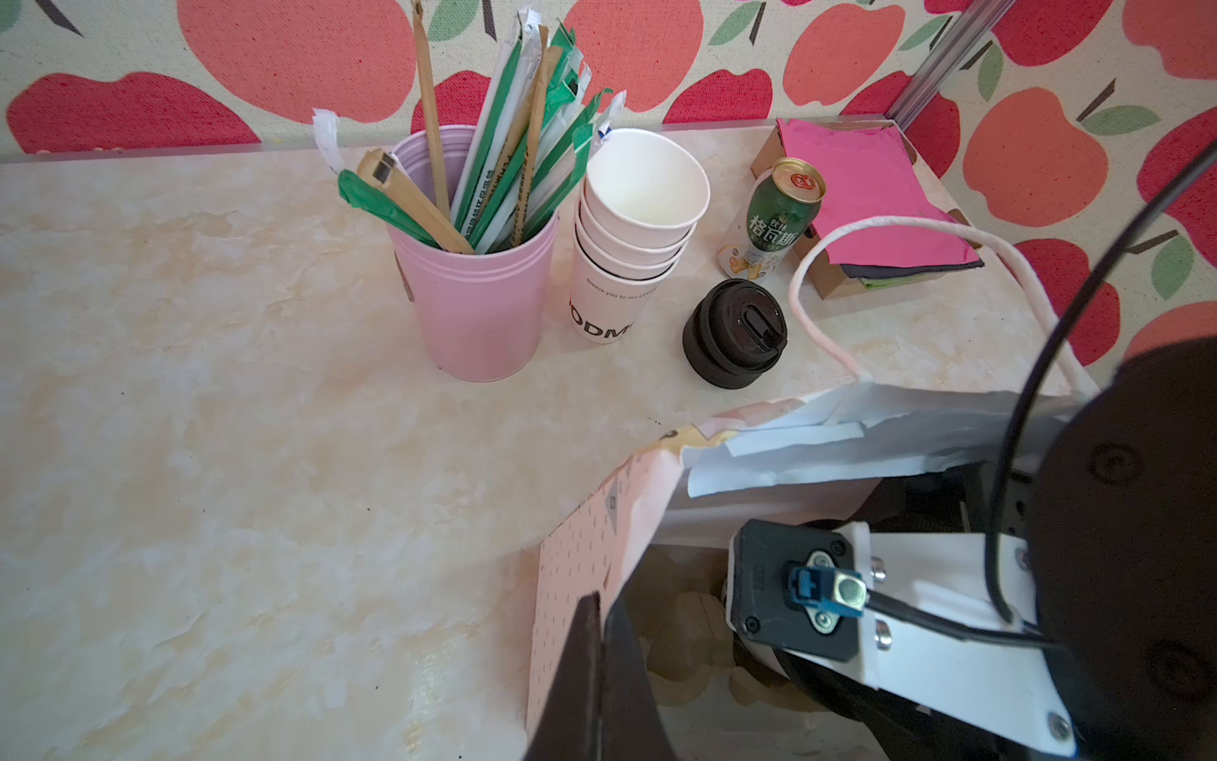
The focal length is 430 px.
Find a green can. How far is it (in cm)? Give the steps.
Position in the image: (783, 207)
Edge pixels: (747, 204), (797, 240)
Apparent size = sqrt((797 - 747)**2 + (240 - 204)**2) = 62 px
Actual size ~ 5.8 cm
Distance from the camera = focal length * actual size / apparent size = 430 * 5.8 / 62 = 40.2 cm
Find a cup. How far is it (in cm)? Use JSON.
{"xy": [648, 186], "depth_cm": 32.4}
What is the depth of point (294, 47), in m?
0.400
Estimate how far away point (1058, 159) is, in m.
0.584
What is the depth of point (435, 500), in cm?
33.1
